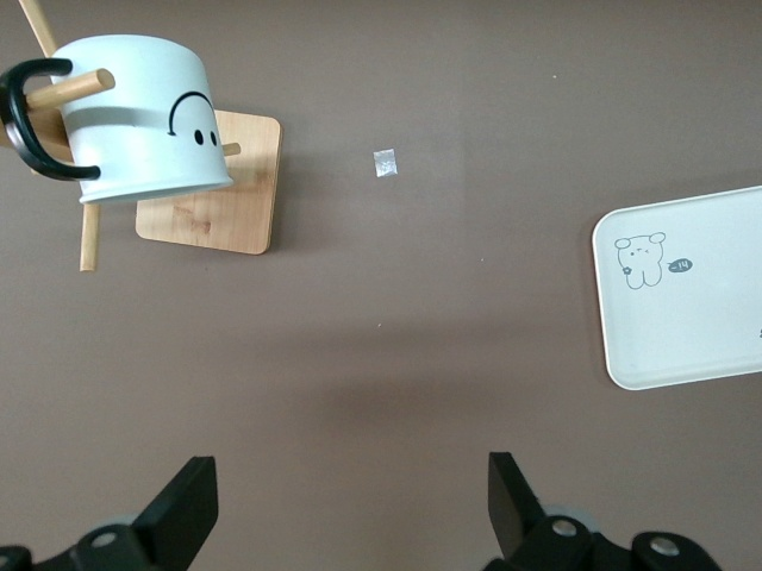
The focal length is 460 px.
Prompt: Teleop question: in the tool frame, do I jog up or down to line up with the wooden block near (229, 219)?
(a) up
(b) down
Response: a

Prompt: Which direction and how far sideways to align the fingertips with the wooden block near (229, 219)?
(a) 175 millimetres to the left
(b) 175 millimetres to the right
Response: a

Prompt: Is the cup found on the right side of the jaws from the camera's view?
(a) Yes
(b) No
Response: b

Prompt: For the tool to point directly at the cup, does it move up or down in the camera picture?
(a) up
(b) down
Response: a

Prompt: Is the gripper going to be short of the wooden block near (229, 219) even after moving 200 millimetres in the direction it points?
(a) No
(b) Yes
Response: b

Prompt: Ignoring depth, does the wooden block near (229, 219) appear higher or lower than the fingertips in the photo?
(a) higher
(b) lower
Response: a

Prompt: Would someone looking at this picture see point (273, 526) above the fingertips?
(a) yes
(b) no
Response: b

